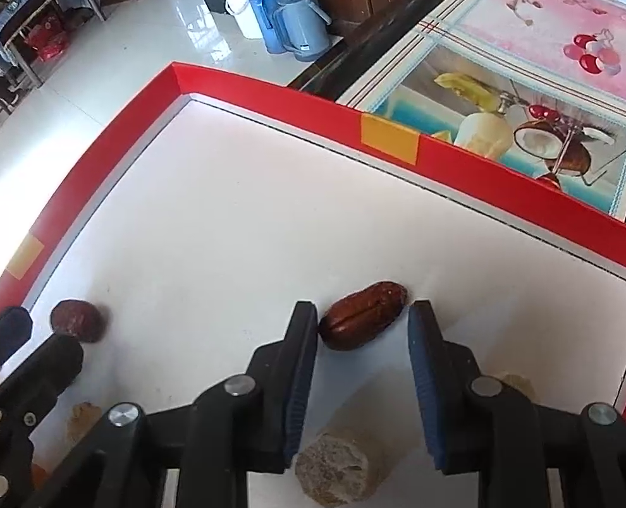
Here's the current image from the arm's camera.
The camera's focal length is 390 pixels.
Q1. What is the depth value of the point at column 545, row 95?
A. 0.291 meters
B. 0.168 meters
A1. B

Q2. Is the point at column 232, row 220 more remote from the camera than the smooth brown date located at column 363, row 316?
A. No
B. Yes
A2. B

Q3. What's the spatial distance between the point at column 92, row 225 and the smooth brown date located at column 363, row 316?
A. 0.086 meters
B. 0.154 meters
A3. B

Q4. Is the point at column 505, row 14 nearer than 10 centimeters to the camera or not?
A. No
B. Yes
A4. A

